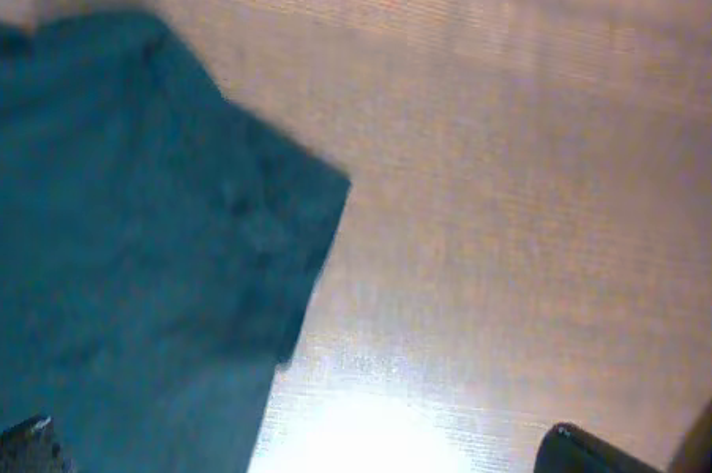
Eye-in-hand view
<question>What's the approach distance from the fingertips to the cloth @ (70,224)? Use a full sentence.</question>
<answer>Projected onto the approach axis, the distance from the fingertips to the cloth @ (70,224) comes to 170 millimeters.</answer>
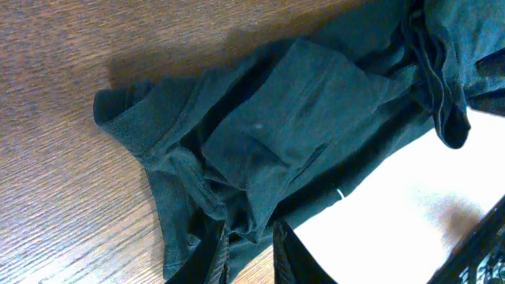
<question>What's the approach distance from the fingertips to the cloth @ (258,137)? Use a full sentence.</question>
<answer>Projected onto the approach axis, the distance from the fingertips to the cloth @ (258,137) comes to 56 millimeters.</answer>
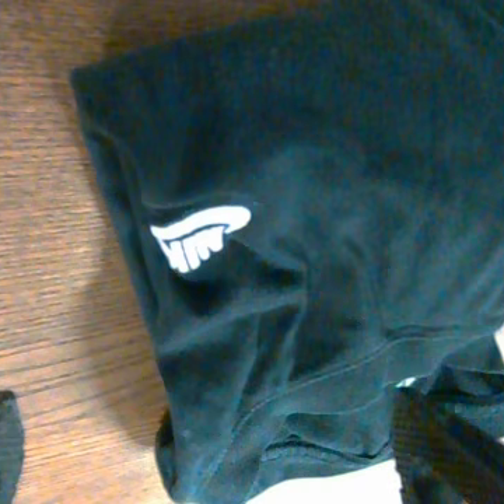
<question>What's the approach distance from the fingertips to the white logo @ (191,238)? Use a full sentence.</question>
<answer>Projected onto the approach axis, the distance from the fingertips to the white logo @ (191,238) comes to 39 millimeters.</answer>
